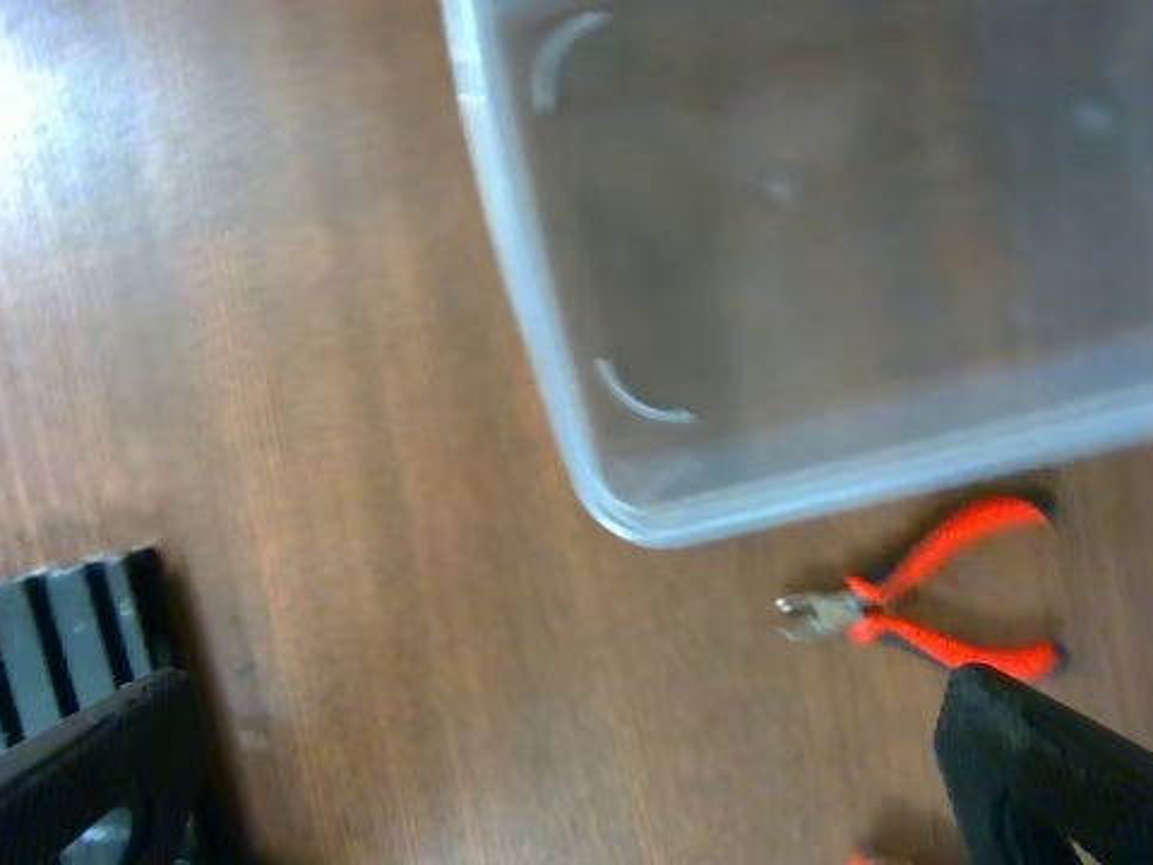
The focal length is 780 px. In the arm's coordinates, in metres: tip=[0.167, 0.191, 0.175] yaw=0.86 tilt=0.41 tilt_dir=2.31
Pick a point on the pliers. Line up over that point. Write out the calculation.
Pliers: pixel (849, 611)
Spot straight below the gripper: (547, 505)
Error right in the image ≈ 0.113 m
Error up in the image ≈ -0.039 m
Image right, in the arm's axes = (cos(yaw), sin(yaw)) = (cos(0.86), sin(0.86)) = (0.652, 0.758)
Image up, in the arm's axes = (-sin(yaw), cos(yaw)) = (-0.758, 0.652)
Move = error right · image right + error up · image up = 0.113 · (0.652, 0.758) + (-0.039) · (-0.758, 0.652) = (0.103, 0.060) m
New position = tip + move = (0.167, 0.191) + (0.103, 0.060) = (0.270, 0.251) m
Distance to move = √(0.103² + 0.060²) = 0.119 m
Already lined up (within 0.02 m)? 0.119 ≥ 0.02, so no
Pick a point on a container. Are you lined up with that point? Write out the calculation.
Container: pixel (918, 236)
Spot straight below the gripper: (547, 505)
Error right in the image ≈ 0.136 m
Error up in the image ≈ 0.100 m
Image right, in the arm's axes = (cos(yaw), sin(yaw)) = (cos(0.86), sin(0.86)) = (0.652, 0.758)
Image up, in the arm's axes = (-sin(yaw), cos(yaw)) = (-0.758, 0.652)
Move = error right · image right + error up · image up = 0.136 · (0.652, 0.758) + 0.100 · (-0.758, 0.652) = (0.013, 0.168) m
New position = tip + move = (0.167, 0.191) + (0.013, 0.168) = (0.180, 0.359) m
Distance to move = √(0.013² + 0.168²) = 0.169 m
Lined up (within 0.02 m)? 0.169 ≥ 0.02, so no
